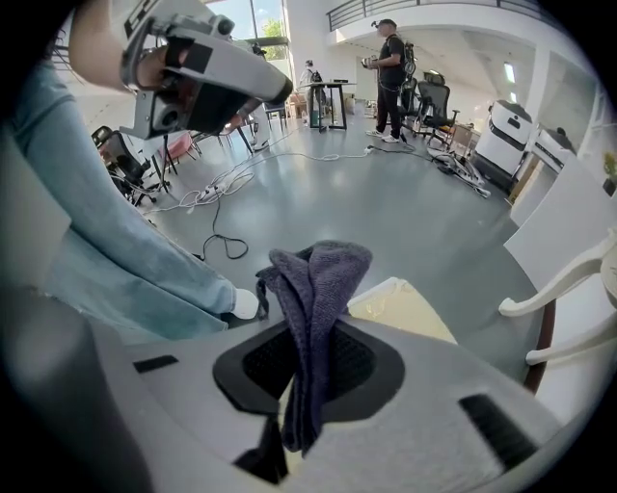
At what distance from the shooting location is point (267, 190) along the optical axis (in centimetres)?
101.5

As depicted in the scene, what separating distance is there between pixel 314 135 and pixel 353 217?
184.3 cm

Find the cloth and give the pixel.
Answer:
(313, 289)

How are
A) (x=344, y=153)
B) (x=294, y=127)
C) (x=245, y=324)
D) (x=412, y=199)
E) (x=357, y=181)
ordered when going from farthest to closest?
(x=294, y=127) > (x=344, y=153) > (x=357, y=181) > (x=412, y=199) > (x=245, y=324)

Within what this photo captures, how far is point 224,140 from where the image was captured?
2475 mm

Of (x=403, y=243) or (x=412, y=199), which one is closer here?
(x=403, y=243)

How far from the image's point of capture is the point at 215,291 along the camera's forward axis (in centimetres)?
44.4

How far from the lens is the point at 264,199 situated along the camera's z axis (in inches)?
37.09

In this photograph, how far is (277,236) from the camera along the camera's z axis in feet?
2.400

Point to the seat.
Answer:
[400, 308]

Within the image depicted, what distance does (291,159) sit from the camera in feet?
4.400

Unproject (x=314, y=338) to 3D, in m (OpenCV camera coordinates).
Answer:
(0.002, 0.065, 0.085)

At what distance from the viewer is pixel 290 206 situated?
2.854 feet

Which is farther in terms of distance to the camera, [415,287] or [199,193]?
[199,193]

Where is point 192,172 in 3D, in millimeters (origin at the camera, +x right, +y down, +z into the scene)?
(-1689, -961, 1603)

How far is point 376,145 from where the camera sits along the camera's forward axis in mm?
1497

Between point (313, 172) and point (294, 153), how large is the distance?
0.553m

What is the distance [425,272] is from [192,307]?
35.40 inches

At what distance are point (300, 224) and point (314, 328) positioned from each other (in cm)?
69.8
